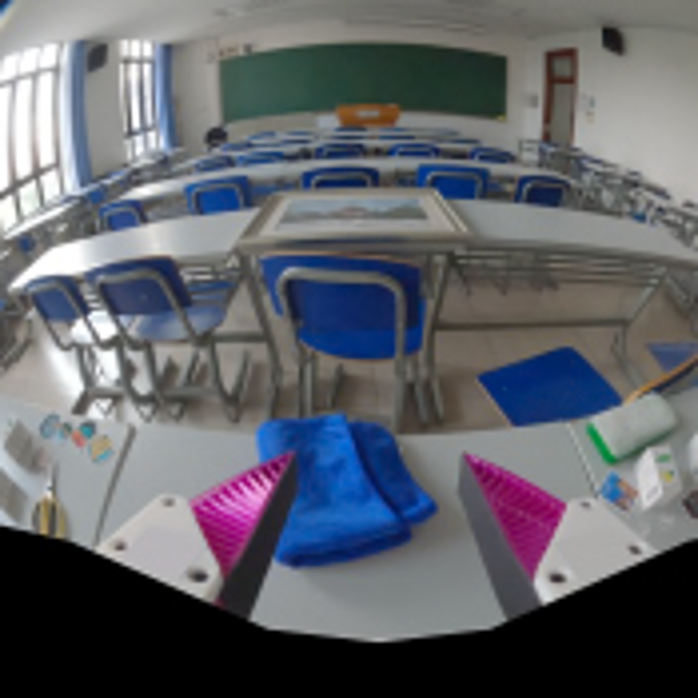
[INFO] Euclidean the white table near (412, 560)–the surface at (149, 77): 7.68 metres
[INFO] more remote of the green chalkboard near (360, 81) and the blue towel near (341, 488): The green chalkboard
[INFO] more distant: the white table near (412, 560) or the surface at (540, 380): The surface at (540, 380)
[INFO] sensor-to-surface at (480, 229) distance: 0.94 metres
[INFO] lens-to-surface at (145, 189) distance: 1.88 metres
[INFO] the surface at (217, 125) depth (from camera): 5.49 metres
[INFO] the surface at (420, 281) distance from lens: 0.75 metres
